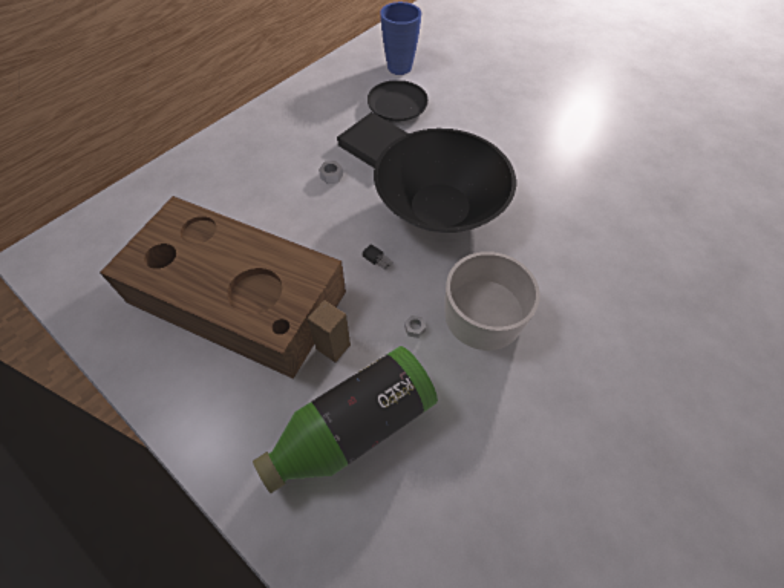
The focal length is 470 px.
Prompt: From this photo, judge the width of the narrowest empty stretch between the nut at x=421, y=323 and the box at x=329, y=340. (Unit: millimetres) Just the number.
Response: 58

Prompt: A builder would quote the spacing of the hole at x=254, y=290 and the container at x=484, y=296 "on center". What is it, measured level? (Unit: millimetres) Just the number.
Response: 225

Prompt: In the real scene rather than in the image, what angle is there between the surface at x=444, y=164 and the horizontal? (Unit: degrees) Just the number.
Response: 47

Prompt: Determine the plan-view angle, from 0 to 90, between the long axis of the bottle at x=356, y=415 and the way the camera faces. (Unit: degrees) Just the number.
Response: 54

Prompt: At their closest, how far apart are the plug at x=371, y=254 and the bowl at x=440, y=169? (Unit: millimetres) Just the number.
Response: 42

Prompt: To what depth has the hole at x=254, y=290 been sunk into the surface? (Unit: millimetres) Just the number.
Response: 11

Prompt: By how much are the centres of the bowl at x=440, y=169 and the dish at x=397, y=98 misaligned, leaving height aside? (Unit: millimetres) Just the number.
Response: 197

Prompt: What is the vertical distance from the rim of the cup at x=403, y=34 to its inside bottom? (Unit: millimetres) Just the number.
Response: 76

